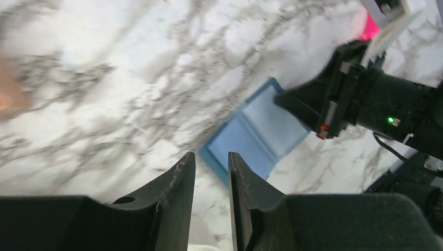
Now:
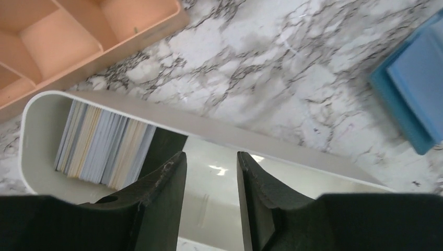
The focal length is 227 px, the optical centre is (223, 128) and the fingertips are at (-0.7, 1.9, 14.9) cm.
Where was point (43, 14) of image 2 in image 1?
out of view
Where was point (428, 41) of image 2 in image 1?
[240, 121]
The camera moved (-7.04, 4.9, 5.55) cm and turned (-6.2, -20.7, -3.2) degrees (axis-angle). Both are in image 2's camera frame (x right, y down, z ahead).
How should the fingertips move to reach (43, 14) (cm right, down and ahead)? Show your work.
In image 1: out of view, so can't triangulate
Depth by eye ≈ 21.5 cm
Right of the camera ≈ -17.3 cm
Down from the camera ≈ -10.9 cm
From the fingertips = (right, down, depth) - fingertips = (-17.3, -10.9, 21.5) - (-0.7, 1.9, 14.9) = (-16.6, -12.8, 6.6) cm
Would the fingertips close on that exact spot? no
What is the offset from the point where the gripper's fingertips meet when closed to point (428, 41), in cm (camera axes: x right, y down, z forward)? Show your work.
In image 1: (240, 121)
Lens distortion: small
Without the rotation = (240, 121) rotated by (6.2, 20.7, 3.2) degrees = (331, 98)
Disparity in x = 331 - 428 = -97 px
Pixels from centre = 331 - 223 = 108 px
Depth = (focal length · move right - pixels from centre · move ahead) / disparity = (227 · (-7.04) - 108 · 5.55) / (-97) = (-1598.08 - 599.4) / (-97) = -2197.48 / (-97) = 22.7 cm
Right of the camera ≈ 20.7 cm
Down from the camera ≈ -8.8 cm
From the fingertips = (right, down, depth) - fingertips = (20.7, -8.8, 22.7) - (-0.7, 1.9, 14.9) = (21.4, -10.7, 7.8) cm
Would the fingertips close on that exact spot? no
